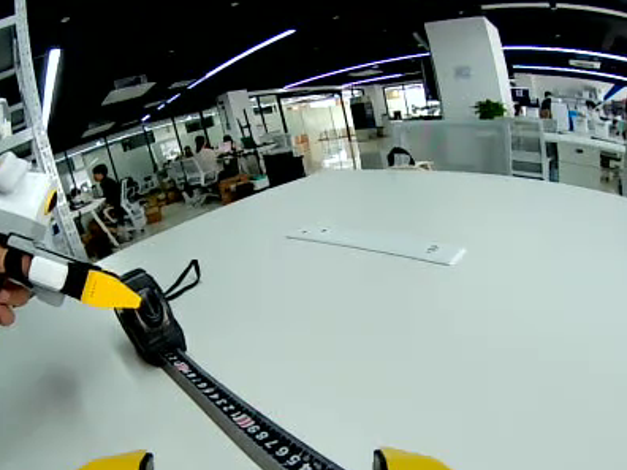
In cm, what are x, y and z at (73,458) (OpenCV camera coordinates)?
(-18.4, 16.7, 16.5)

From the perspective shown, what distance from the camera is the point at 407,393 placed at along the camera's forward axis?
0.208 meters

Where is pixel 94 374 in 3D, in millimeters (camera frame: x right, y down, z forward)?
(-230, 140, 274)

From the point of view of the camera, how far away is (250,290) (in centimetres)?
40.0

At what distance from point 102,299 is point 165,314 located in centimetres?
7.1

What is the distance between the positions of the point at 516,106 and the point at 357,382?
5.844 m

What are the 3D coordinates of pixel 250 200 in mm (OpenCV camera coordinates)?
(-182, -105, 976)

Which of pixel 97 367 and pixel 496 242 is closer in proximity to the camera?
pixel 97 367

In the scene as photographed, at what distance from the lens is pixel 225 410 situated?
0.664 feet

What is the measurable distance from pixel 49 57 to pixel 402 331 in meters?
3.827

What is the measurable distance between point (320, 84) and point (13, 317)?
20.181 ft

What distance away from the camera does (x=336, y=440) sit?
0.179m

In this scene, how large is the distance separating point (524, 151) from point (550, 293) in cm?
274.3

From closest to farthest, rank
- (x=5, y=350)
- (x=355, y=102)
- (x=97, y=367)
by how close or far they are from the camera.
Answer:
(x=97, y=367), (x=5, y=350), (x=355, y=102)

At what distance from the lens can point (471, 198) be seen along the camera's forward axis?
0.636 m

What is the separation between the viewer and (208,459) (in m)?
0.171

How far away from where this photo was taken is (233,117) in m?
5.574

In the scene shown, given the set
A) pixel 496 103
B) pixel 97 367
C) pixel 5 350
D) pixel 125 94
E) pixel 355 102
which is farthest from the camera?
pixel 355 102

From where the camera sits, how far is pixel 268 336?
30.2 centimetres

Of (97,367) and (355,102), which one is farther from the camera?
(355,102)

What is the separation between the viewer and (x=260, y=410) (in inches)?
8.35

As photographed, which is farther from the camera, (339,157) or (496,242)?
(339,157)

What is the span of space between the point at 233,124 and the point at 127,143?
1.912m
